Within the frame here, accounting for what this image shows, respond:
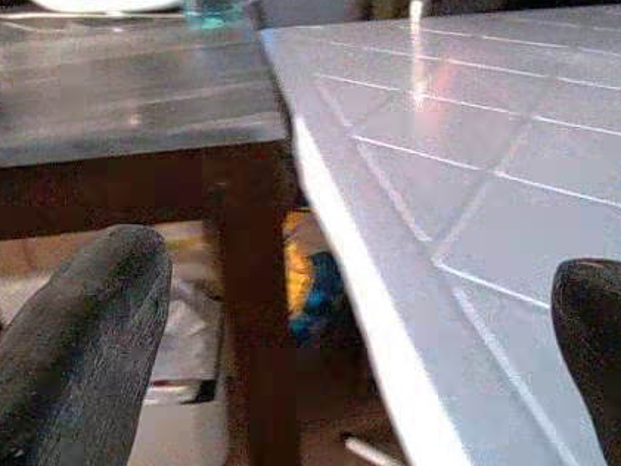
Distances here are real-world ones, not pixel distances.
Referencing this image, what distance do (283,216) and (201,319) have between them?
18.69 inches

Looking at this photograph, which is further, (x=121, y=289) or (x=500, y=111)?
(x=500, y=111)

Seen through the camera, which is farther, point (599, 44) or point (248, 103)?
point (599, 44)

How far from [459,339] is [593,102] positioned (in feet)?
1.043

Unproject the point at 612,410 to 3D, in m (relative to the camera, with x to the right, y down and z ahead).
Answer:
(0.044, 0.026, 0.085)

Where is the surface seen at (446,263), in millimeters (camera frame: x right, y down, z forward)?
(62, 14, 272)

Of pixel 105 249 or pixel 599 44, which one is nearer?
pixel 105 249

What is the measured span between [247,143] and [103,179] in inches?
4.67

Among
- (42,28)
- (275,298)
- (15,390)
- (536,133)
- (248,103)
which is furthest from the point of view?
(42,28)

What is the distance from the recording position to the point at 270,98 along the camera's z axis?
0.498 metres

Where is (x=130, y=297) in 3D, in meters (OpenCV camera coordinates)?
(-0.025, 0.009, 0.083)

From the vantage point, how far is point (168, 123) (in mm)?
461

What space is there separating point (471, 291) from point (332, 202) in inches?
4.99

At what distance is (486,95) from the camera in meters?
0.483

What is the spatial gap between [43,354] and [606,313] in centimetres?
7.4

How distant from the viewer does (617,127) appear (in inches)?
16.12

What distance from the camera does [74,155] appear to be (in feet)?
1.467

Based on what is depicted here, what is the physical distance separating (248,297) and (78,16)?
491 millimetres

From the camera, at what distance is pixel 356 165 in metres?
0.373

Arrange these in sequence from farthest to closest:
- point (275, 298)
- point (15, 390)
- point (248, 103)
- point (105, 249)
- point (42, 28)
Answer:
1. point (42, 28)
2. point (275, 298)
3. point (248, 103)
4. point (105, 249)
5. point (15, 390)

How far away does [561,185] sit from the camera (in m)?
0.336

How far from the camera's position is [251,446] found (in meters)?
0.691

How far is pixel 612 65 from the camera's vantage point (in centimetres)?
54.6
